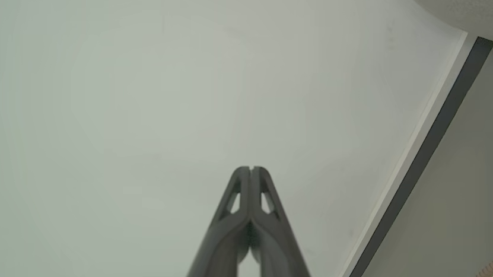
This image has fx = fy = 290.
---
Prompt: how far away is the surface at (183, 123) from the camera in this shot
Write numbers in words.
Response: fifty-eight centimetres

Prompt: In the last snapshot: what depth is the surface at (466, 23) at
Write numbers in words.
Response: twenty-nine centimetres

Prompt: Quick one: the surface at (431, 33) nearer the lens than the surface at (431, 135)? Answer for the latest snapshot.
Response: yes

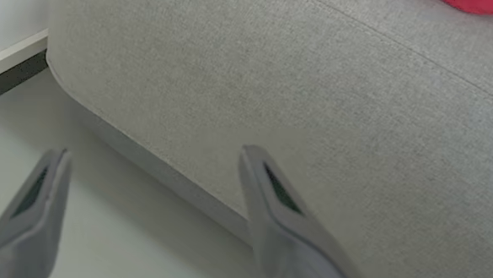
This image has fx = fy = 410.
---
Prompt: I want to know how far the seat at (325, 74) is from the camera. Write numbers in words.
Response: thirty-three centimetres

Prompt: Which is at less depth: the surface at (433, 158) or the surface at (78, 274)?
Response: the surface at (433, 158)

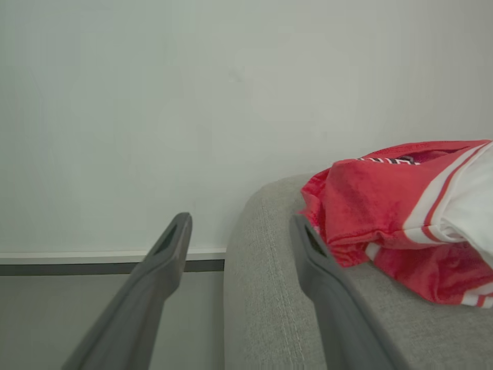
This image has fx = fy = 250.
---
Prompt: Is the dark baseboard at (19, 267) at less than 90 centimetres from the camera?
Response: yes

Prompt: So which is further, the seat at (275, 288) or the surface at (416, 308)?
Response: the seat at (275, 288)

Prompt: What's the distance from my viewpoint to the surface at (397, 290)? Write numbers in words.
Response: seventeen centimetres

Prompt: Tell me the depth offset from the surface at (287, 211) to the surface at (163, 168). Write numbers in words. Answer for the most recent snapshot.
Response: nineteen centimetres

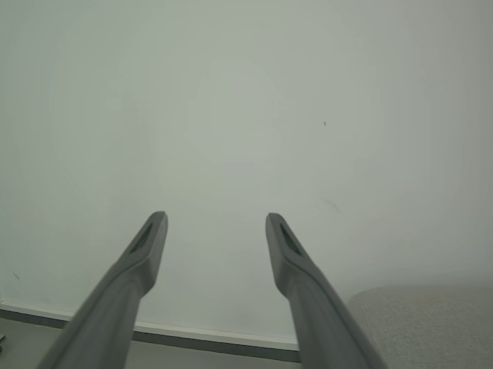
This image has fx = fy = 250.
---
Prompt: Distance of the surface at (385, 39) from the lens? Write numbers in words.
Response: forty-five centimetres

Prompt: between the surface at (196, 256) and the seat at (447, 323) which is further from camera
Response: the surface at (196, 256)

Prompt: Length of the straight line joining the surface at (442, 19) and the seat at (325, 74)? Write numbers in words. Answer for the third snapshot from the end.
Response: nine centimetres

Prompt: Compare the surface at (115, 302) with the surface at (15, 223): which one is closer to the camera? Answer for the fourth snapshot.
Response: the surface at (115, 302)

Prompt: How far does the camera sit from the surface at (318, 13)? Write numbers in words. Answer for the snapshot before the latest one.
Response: thirty-six centimetres

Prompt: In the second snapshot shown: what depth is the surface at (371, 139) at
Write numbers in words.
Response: thirty-four centimetres

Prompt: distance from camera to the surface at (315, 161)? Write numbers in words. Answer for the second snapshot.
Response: thirty-six centimetres

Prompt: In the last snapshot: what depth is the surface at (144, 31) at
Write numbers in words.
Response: forty-eight centimetres

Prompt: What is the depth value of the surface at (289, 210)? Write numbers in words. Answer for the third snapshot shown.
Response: twenty-seven centimetres

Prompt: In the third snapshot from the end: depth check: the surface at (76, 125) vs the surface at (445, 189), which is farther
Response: the surface at (76, 125)

